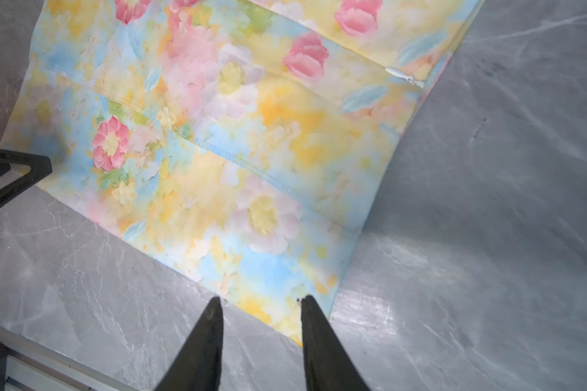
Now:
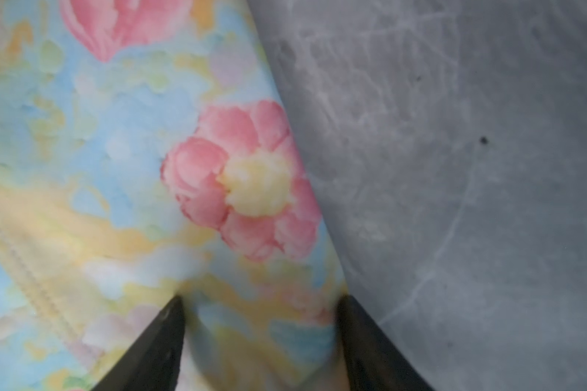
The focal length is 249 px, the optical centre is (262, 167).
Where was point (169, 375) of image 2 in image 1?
on the gripper
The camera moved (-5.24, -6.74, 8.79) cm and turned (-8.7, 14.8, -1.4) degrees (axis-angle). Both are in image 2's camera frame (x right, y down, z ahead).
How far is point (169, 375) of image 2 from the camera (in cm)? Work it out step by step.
In image 1: it moves with the camera, so can't triangulate
Depth ≈ 8.1 cm
